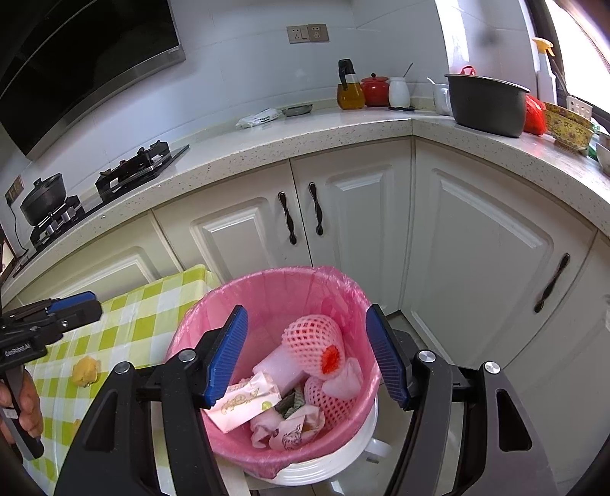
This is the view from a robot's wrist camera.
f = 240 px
Q: Need depth of the white cabinets @ (477, 244) from the camera. Use cm.
A: From the lens, the white cabinets @ (477, 244) are about 38.7 cm away.
Q: I'm wondering how far the white cabinets @ (477, 244) is from the pink-lined bin @ (345, 305). Use cm.
A: The distance from the pink-lined bin @ (345, 305) to the white cabinets @ (477, 244) is 33.5 cm.
Q: Estimate the camera's range to the pink-lined bin @ (345, 305). Use cm.
A: The camera depth at the pink-lined bin @ (345, 305) is 26.7 cm.
Q: Say the depth of the spot at (238, 281). Use cm.
A: In this image, the depth of the spot at (238, 281) is roughly 30.4 cm.
Q: Depth of the spot at (297, 279) from the viewer? Use cm.
A: The spot at (297, 279) lies at roughly 30.4 cm from the camera.
Q: Say the depth of the spot at (254, 146). Use cm.
A: In camera coordinates, the spot at (254, 146) has a depth of 36.9 cm.
Q: The spot at (398, 434) — depth? Use cm.
A: The distance from the camera to the spot at (398, 434) is 55.7 cm.
Q: Depth to the spot at (259, 151), please. Use cm.
A: From the viewpoint of this photo, the spot at (259, 151) is 37.4 cm away.
